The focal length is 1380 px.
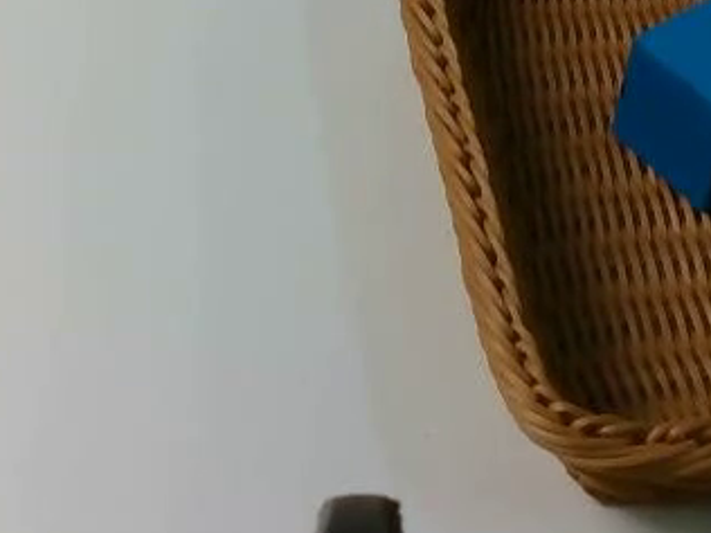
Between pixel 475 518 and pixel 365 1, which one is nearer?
pixel 475 518

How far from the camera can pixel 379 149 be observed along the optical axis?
53.9cm

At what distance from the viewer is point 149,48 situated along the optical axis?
1.883 ft

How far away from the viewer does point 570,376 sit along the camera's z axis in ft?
1.513

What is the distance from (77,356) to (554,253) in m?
0.172

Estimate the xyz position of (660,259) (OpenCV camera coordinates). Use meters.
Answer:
(0.108, -0.003, 0.493)

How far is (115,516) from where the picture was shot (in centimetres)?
44.1

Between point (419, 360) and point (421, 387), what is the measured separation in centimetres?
1.1

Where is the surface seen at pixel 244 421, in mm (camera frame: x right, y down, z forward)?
(-37, 52, 462)

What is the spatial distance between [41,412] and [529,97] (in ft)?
0.734

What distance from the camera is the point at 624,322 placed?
47.5 centimetres

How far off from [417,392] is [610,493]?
0.238ft

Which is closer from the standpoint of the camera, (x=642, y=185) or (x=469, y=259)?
(x=469, y=259)

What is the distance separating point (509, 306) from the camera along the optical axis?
409mm

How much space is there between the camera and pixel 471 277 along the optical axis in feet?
1.382

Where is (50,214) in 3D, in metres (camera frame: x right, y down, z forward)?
(-0.115, -0.019, 0.517)

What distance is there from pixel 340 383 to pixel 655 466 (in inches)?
5.02

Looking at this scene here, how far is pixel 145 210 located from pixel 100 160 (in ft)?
0.105

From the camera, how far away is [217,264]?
0.503 meters

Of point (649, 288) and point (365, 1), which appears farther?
point (365, 1)

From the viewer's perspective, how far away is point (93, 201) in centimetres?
52.1
